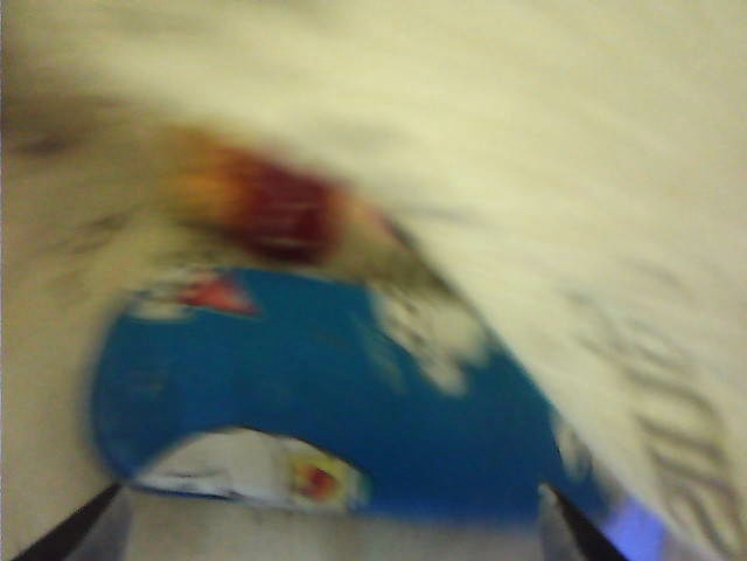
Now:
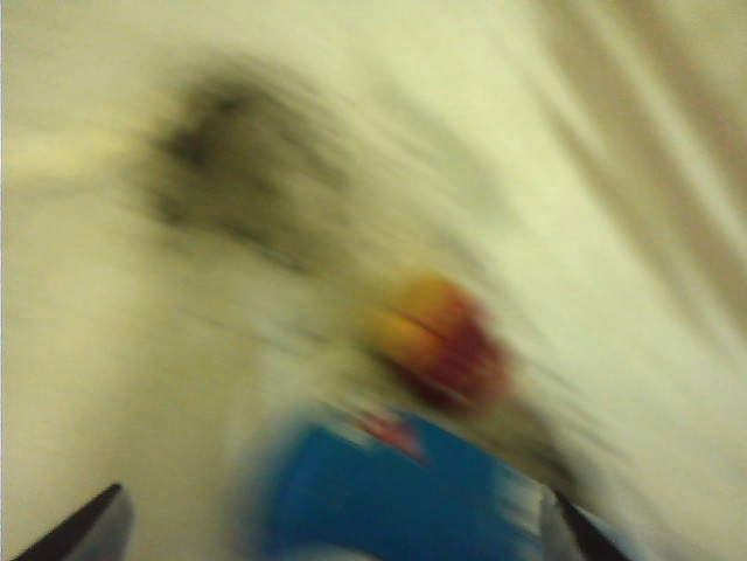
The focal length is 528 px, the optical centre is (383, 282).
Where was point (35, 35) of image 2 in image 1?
out of view
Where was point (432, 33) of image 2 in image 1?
out of view
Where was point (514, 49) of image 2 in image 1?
out of view
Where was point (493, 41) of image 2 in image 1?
out of view
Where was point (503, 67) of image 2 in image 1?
out of view
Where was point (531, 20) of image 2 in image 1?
out of view
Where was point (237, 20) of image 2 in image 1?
out of view
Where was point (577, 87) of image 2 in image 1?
out of view
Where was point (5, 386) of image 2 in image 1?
out of view
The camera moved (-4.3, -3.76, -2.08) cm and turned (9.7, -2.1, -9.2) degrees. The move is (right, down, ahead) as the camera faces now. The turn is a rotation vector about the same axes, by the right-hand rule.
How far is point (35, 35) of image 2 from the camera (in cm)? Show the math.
In image 1: out of view, so can't triangulate
Depth ≈ 23.1 cm
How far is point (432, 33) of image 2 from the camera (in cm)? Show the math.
In image 1: out of view, so can't triangulate
Depth ≈ 32.5 cm
